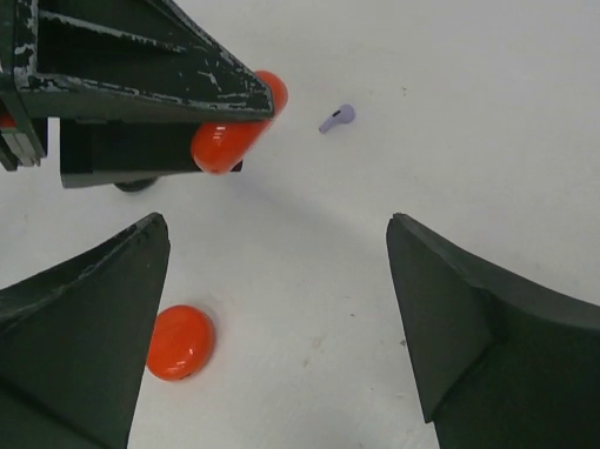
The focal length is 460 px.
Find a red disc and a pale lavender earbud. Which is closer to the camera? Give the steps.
Red disc: pixel (182, 340), depth ~ 29.9 cm
Pale lavender earbud: pixel (345, 114), depth ~ 37.9 cm
Compare the depths: 29.9 < 37.9
Closer: red disc
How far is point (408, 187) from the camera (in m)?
0.328
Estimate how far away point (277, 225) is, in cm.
34.9
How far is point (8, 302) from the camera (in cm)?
7.7
